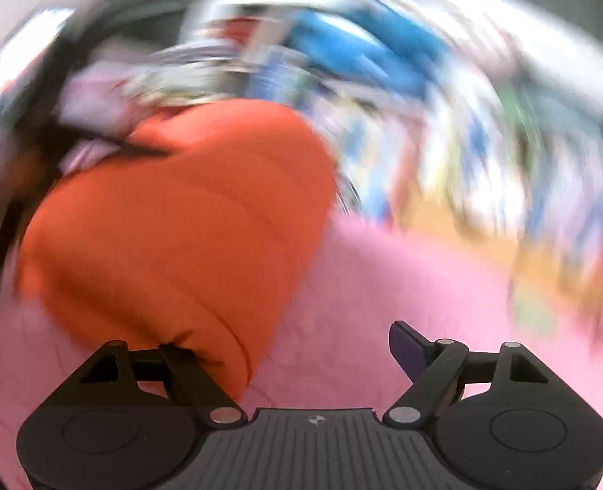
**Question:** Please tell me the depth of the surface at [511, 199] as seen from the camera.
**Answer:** Depth: 0.439 meters.

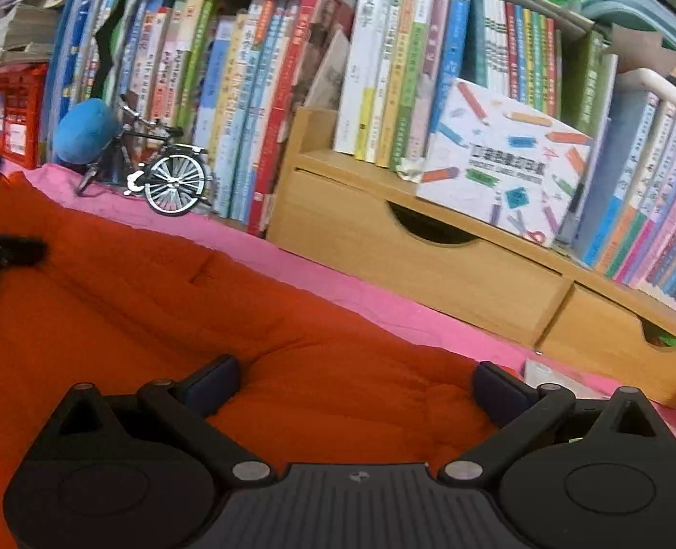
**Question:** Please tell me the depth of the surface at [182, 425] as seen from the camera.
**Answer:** Depth: 0.072 meters.

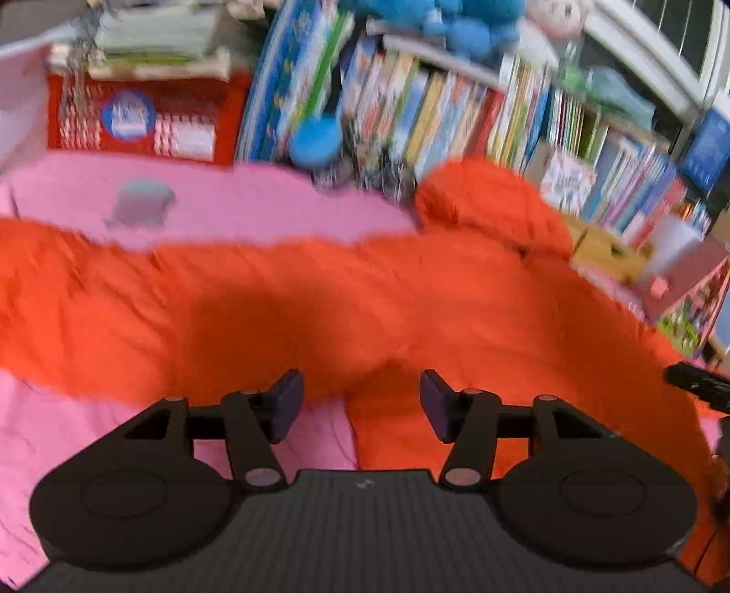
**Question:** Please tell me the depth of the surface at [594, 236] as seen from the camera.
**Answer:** Depth: 0.544 meters.

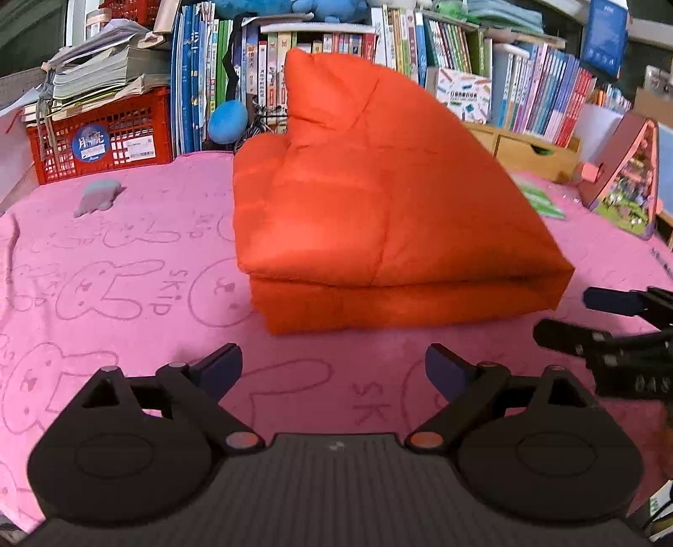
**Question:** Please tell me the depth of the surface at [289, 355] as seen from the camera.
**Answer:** Depth: 0.180 meters.

